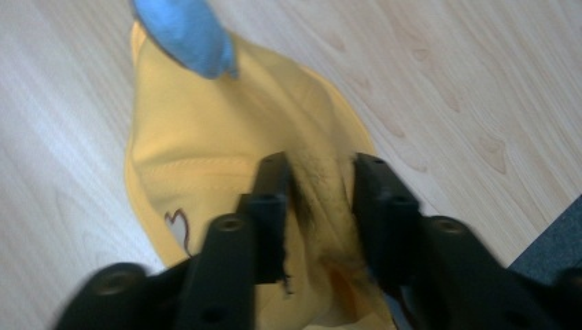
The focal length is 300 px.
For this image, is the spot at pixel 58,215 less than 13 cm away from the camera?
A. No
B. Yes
A
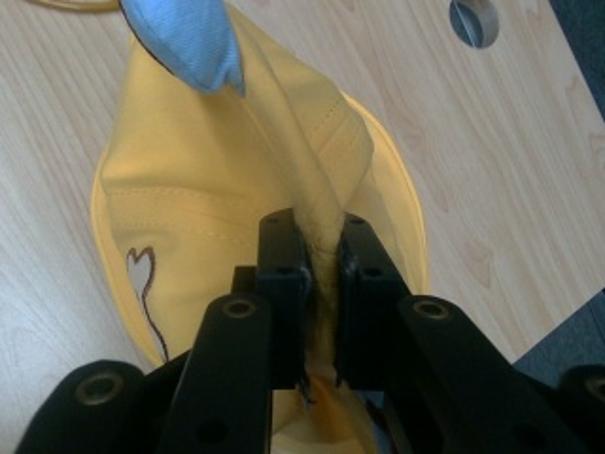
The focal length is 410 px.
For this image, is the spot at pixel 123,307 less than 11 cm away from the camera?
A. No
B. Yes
A
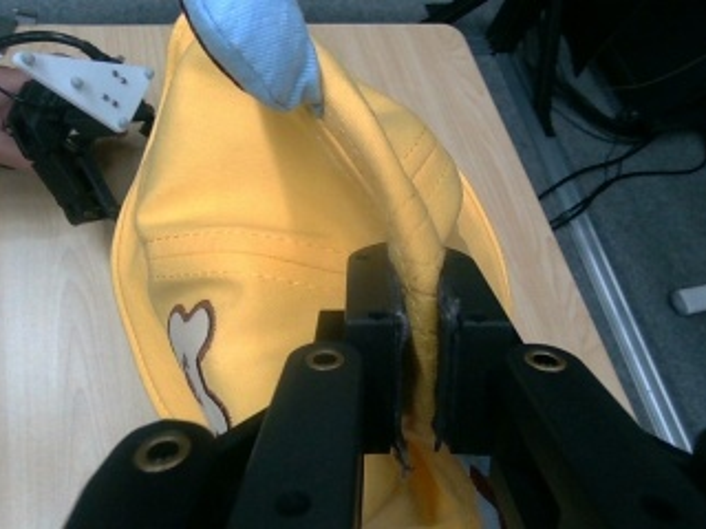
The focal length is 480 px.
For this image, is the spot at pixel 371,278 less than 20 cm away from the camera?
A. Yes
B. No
A
